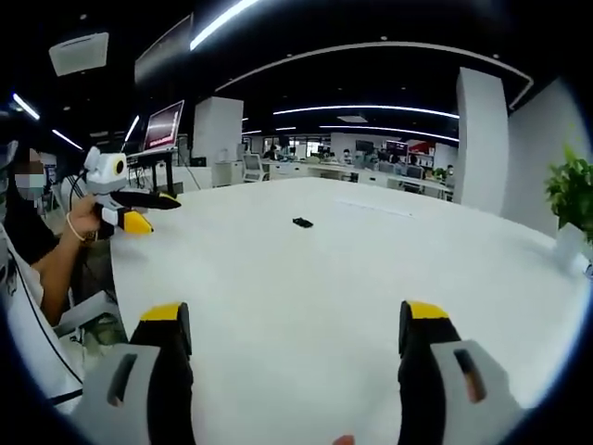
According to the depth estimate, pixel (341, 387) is 0.09 m from the camera.
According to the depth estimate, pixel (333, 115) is 5.10 m from the camera.
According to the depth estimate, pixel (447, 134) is 3.89 m from the camera.
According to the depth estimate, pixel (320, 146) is 5.53 m from the camera.
